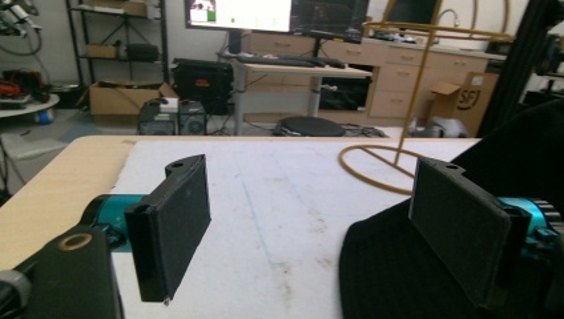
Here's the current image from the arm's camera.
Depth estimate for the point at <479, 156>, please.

roughly 17.4 centimeters

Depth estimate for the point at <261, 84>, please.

roughly 270.4 centimeters

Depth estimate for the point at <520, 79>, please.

roughly 127.7 centimeters

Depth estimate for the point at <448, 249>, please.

roughly 8.1 centimeters

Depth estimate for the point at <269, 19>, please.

roughly 169.8 centimeters

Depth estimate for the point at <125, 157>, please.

roughly 39.1 centimeters

